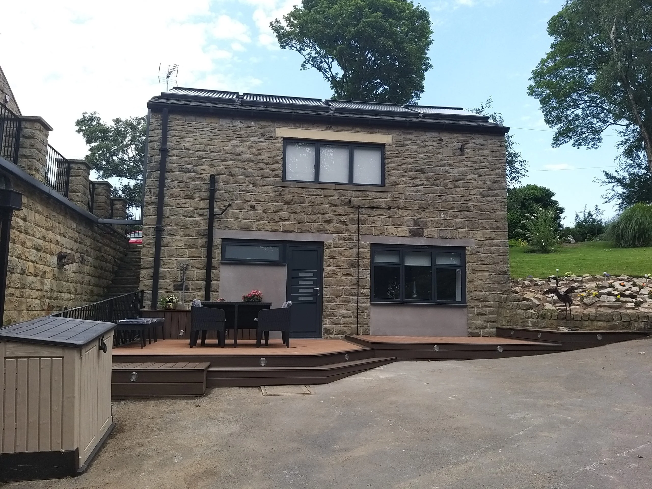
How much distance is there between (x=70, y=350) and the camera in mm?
3486

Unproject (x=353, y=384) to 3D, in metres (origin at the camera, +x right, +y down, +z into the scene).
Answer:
(0.38, 1.93, 6.74)

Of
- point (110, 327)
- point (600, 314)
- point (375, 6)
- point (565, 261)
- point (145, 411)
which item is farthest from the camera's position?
point (375, 6)

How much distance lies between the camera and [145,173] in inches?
396

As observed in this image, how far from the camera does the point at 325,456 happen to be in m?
4.06

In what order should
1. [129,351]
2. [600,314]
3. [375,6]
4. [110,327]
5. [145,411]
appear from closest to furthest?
[110,327] → [145,411] → [129,351] → [600,314] → [375,6]

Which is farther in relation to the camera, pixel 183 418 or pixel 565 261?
pixel 565 261

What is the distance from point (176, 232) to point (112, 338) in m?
5.62

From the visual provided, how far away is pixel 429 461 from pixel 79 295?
8812 millimetres

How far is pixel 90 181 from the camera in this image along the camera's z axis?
1112 cm

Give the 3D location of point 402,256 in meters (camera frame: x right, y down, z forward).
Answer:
(1.67, 0.25, 10.70)

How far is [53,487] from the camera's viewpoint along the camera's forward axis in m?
3.37

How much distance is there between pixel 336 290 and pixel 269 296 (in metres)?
1.41

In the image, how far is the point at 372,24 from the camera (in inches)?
961

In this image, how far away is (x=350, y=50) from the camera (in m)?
25.3

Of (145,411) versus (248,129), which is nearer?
(145,411)

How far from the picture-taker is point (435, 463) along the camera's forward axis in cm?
384

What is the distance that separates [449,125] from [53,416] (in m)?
9.90

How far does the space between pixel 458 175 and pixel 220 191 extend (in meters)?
5.32

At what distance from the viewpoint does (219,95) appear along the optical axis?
1208cm

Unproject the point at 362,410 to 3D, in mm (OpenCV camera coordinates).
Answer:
(403, 1855, 5457)

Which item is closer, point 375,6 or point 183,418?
point 183,418

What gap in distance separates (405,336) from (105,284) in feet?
24.8
